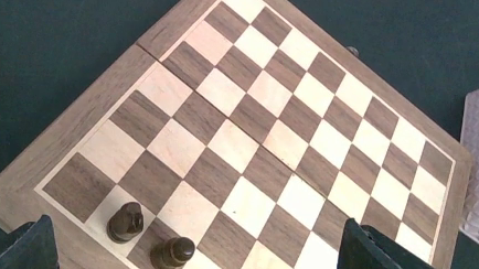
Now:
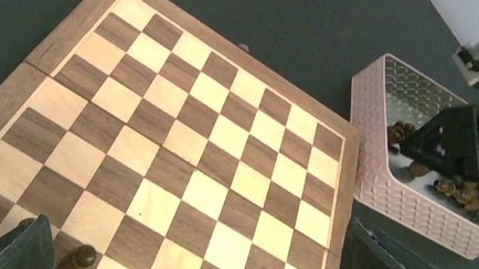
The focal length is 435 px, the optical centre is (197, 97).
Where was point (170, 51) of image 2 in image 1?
[277, 47]
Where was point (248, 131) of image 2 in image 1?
[351, 141]
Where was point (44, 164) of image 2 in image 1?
[146, 149]
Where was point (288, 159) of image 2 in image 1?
[391, 176]
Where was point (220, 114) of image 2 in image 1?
[323, 118]
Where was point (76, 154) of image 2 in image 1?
[177, 143]
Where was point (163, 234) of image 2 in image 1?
[256, 236]
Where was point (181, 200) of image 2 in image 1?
[276, 203]
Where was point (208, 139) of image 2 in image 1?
[308, 143]
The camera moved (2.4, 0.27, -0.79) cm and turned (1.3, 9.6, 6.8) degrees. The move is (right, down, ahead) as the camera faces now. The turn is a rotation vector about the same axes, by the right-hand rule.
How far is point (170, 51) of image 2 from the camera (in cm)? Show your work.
Match in image 1: (277, 47)
Lens distortion: small
Without the rotation = (277, 47) rotated by (-1.3, -9.6, -6.8) degrees = (198, 53)
Shift in x = 198 - 170 = 28 px
Pixels from centre = 198 - 197 = 1 px
Depth = (focal length * move right - pixels from centre * move ahead) / shift = (435 * 2.4 - 1 * (-0.79)) / 28 = (1044 - (-0.79)) / 28 = 1044.79 / 28 = 37.3 cm
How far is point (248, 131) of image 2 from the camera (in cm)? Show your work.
Match in image 1: (351, 141)
Lens distortion: small
Without the rotation = (351, 141) rotated by (-1.3, -9.6, -6.8) degrees = (278, 135)
Shift in x = 278 - 248 = 30 px
Pixels from centre = 278 - 197 = 81 px
Depth = (focal length * move right - pixels from centre * move ahead) / shift = (435 * 2.4 - 81 * (-0.79)) / 30 = (1044 - (-63.99)) / 30 = 1107.99 / 30 = 36.9 cm
